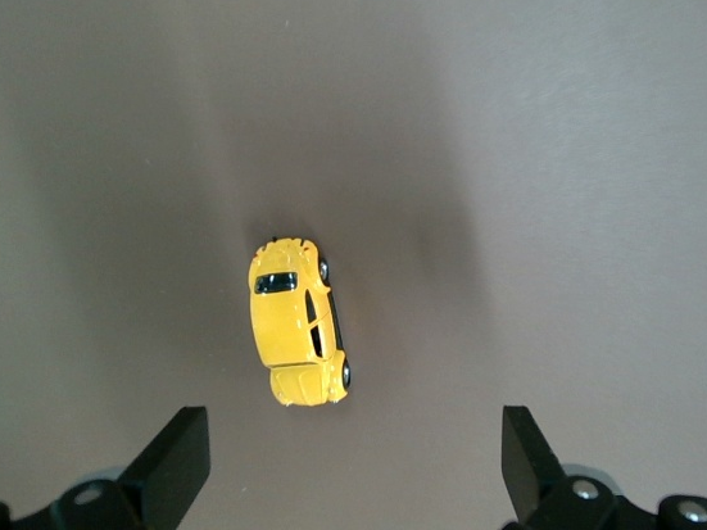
### how far forward along the gripper's pointing direction is the car relative to the finger tips
Roughly is fine. Answer in a sentence.
For the fingertips to be even with the car, the arm must advance 11 centimeters.

### does the gripper's pointing line pass within 3 centimeters of the car
no

